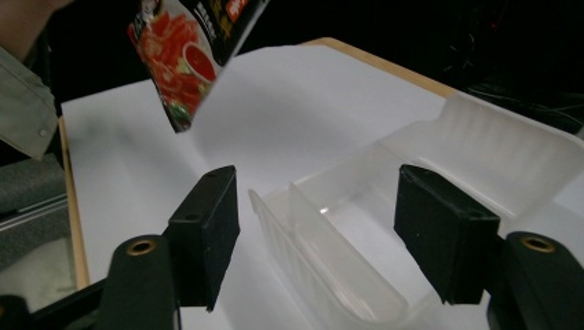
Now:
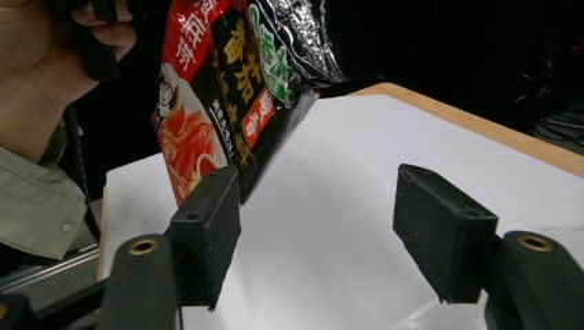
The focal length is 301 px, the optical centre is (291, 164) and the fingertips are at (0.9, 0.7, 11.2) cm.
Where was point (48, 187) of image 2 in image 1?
[34, 89]
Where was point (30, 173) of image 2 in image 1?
[19, 72]
